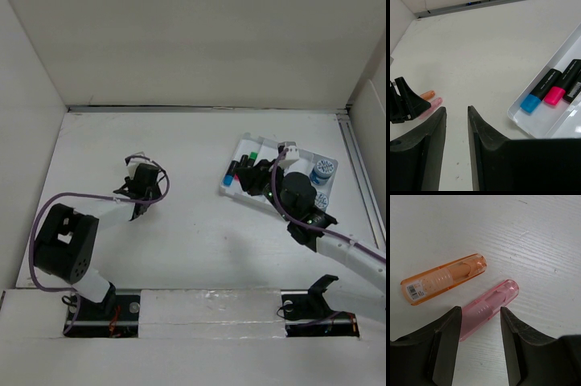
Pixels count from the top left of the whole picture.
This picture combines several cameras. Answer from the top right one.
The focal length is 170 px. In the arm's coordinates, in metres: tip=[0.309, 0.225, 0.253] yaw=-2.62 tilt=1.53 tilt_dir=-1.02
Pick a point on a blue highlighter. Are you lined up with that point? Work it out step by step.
Blue highlighter: at (539, 95)
Where the gripper would land, going straight down: (522, 164)
Gap right in the picture ≈ 0.062 m
Gap up in the picture ≈ 0.113 m
Picture right, in the arm's axes = (cos(yaw), sin(yaw)) = (cos(-2.62), sin(-2.62)) = (-0.867, -0.498)
Picture up, in the arm's axes = (-sin(yaw), cos(yaw)) = (0.498, -0.867)
Move = gap right × picture right + gap up × picture up = 0.062 × (-0.867, -0.498) + 0.113 × (0.498, -0.867) = (0.003, -0.129) m
Target = tip + move = (0.309, 0.225) + (0.003, -0.129) = (0.312, 0.096) m
Length of the move = √(0.003² + (-0.129)²) = 0.129 m
Lined up (within 0.02 m)? 0.129 ≥ 0.02, so no
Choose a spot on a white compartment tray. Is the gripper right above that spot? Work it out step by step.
White compartment tray: at (514, 112)
Where the gripper would land, going straight down: (522, 164)
Gap right in the picture ≈ 0.006 m (measured parallel to the ground, though from here the point appears left of the landing spot)
Gap up in the picture ≈ 0.095 m
Picture right, in the arm's axes = (cos(yaw), sin(yaw)) = (cos(-2.62), sin(-2.62)) = (-0.867, -0.498)
Picture up, in the arm's axes = (-sin(yaw), cos(yaw)) = (0.498, -0.867)
Move = gap right × picture right + gap up × picture up = 0.006 × (-0.867, -0.498) + 0.095 × (0.498, -0.867) = (0.042, -0.085) m
Target = tip + move = (0.309, 0.225) + (0.042, -0.085) = (0.351, 0.140) m
Length of the move = √(0.042² + (-0.085)²) = 0.095 m
Lined up (within 0.02 m)? 0.095 ≥ 0.02, so no
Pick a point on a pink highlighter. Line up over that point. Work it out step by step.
Pink highlighter: at (565, 86)
Where the gripper would land, going straight down: (522, 164)
Gap right in the picture ≈ 0.110 m
Gap up in the picture ≈ 0.117 m
Picture right, in the arm's axes = (cos(yaw), sin(yaw)) = (cos(-2.62), sin(-2.62)) = (-0.867, -0.498)
Picture up, in the arm's axes = (-sin(yaw), cos(yaw)) = (0.498, -0.867)
Move = gap right × picture right + gap up × picture up = 0.110 × (-0.867, -0.498) + 0.117 × (0.498, -0.867) = (-0.037, -0.156) m
Target = tip + move = (0.309, 0.225) + (-0.037, -0.156) = (0.272, 0.069) m
Length of the move = √((-0.037)² + (-0.156)²) = 0.160 m
Lined up before the move (within 0.02 m)? 0.160 ≥ 0.02, so no
